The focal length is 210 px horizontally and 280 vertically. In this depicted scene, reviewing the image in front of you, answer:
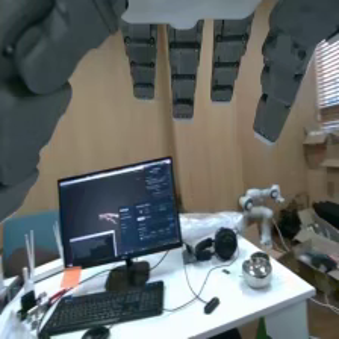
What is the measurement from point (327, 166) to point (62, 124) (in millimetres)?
3454

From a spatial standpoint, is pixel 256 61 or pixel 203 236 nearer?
pixel 203 236

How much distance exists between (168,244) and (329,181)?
9.033 ft

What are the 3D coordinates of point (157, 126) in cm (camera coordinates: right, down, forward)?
(-17.8, -42.2, 275.7)

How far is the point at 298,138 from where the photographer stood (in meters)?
3.108

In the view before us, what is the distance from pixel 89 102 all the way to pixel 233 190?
198.0 cm

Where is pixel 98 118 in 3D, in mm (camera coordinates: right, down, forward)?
(-918, -476, 2624)

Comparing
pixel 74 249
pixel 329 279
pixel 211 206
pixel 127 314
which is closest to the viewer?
pixel 127 314

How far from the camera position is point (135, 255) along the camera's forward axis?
95.4 cm

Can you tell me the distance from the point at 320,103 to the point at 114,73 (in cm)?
302.0

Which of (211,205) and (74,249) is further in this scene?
(211,205)

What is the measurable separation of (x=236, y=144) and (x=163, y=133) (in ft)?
3.077

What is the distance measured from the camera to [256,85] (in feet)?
9.958

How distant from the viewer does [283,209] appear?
9.755ft

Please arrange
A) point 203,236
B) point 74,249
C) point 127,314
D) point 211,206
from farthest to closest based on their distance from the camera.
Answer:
point 211,206, point 203,236, point 74,249, point 127,314

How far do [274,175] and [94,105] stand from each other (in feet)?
8.613

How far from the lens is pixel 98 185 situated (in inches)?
38.28

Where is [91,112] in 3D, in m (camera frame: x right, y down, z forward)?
(-1.008, -0.531, 2.606)

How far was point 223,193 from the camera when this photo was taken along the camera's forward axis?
2.542 metres

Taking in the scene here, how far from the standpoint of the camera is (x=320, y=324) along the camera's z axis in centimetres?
155.7

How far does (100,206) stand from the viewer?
0.964 m

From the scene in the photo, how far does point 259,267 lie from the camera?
78.8 cm

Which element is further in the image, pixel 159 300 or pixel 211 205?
pixel 211 205
